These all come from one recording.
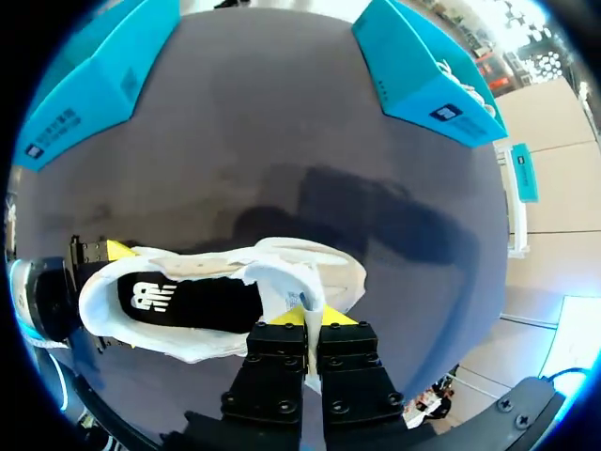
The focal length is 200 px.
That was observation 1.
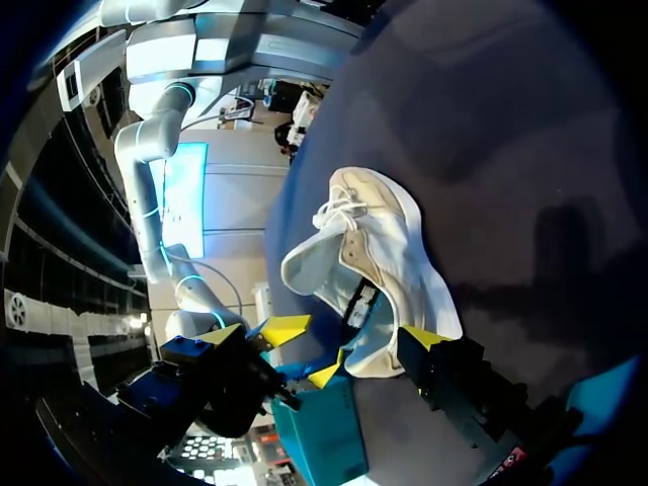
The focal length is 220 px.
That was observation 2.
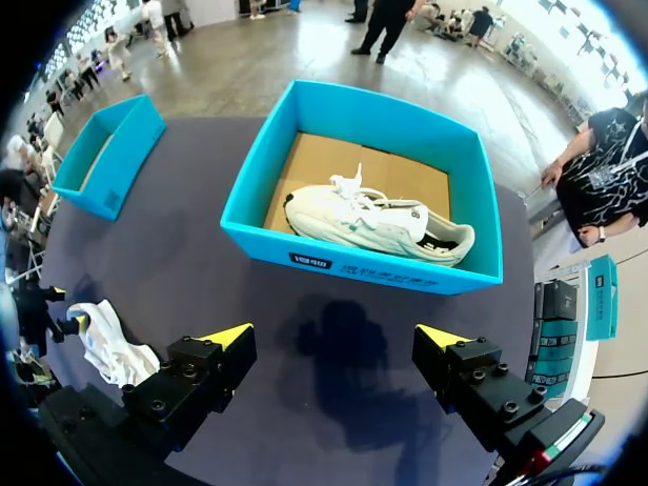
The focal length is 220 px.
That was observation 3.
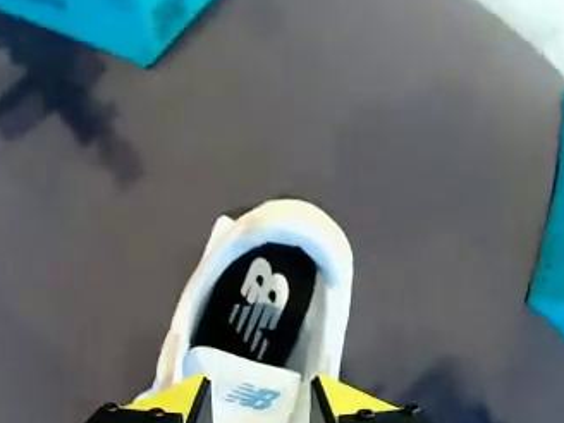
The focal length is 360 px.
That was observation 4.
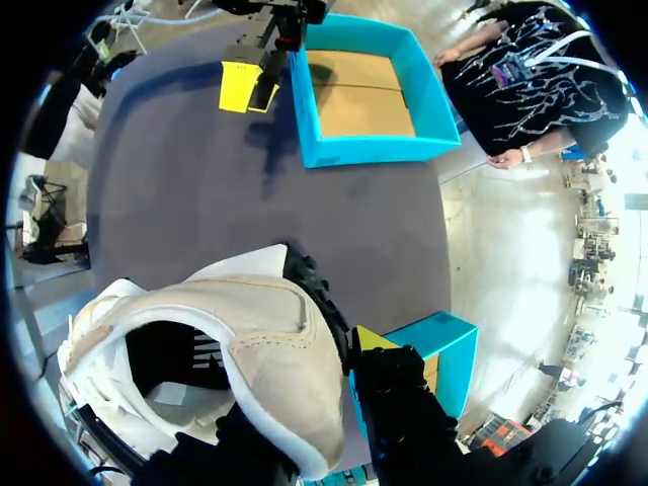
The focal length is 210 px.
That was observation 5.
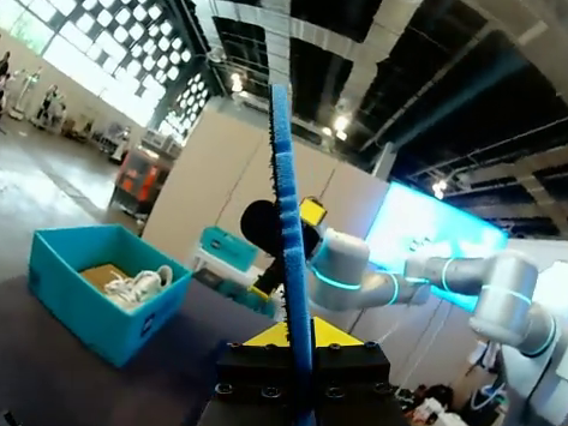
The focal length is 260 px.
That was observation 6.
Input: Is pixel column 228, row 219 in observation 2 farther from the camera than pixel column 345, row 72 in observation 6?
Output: No.
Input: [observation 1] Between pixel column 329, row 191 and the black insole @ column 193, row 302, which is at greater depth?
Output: Pixel column 329, row 191.
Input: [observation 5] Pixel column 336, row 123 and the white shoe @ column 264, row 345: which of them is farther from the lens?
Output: Pixel column 336, row 123.
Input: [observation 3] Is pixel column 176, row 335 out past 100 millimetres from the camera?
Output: Yes.
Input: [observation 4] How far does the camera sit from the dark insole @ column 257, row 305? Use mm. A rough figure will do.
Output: 213 millimetres.
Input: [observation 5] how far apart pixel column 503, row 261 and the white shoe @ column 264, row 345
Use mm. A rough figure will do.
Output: 2444 millimetres.
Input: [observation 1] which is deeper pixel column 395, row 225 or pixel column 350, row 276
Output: Pixel column 395, row 225.
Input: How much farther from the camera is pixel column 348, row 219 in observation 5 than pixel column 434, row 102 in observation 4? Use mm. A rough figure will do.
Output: 126 millimetres.
